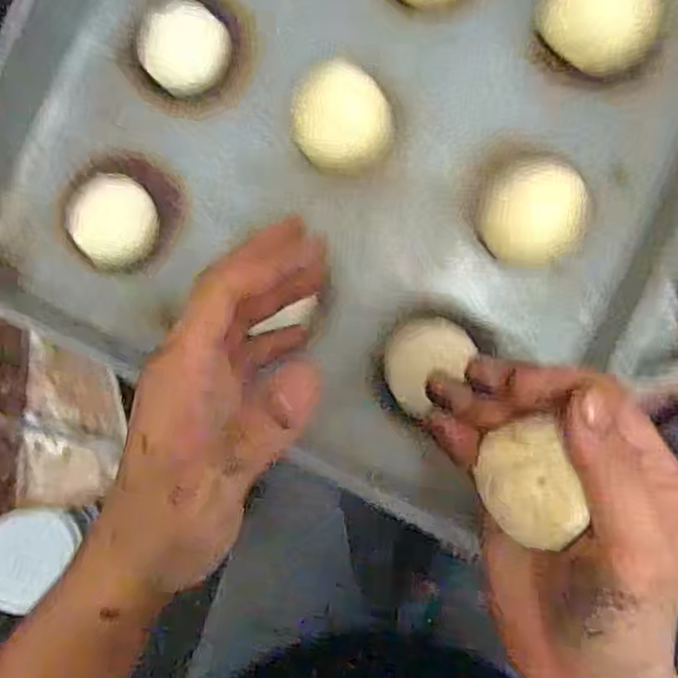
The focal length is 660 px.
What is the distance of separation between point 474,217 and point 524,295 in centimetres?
5.9

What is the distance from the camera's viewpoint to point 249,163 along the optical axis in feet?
1.503

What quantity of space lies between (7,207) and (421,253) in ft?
0.941

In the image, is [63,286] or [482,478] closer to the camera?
[482,478]

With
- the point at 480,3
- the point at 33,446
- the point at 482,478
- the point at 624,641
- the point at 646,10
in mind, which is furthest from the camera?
the point at 33,446

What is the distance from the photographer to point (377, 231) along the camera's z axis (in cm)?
44.7

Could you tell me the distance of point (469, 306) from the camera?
17.09 inches

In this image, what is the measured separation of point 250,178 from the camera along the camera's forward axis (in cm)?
45.8

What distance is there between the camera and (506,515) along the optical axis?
0.262 meters

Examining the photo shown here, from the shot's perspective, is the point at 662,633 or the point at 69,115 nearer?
the point at 662,633

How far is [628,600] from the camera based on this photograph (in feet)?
0.774

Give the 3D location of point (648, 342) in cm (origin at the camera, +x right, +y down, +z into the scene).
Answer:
(22.9, 0.3, 49.9)

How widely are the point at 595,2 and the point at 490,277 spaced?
0.582 ft

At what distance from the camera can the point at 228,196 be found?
45.5cm

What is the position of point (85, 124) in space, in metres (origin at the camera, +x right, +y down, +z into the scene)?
(-0.173, -0.146, 0.446)

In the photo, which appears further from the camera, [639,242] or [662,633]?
[639,242]

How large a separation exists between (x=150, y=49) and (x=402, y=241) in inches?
8.17

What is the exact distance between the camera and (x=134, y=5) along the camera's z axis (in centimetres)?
43.7

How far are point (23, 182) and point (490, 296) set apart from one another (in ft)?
1.077

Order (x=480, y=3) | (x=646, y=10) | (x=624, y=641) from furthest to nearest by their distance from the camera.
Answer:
(x=480, y=3) > (x=646, y=10) > (x=624, y=641)

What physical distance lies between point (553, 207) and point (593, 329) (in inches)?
3.26

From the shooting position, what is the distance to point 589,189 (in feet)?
1.381

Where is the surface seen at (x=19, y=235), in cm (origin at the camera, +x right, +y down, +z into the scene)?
(-22.5, -7.3, 46.1)
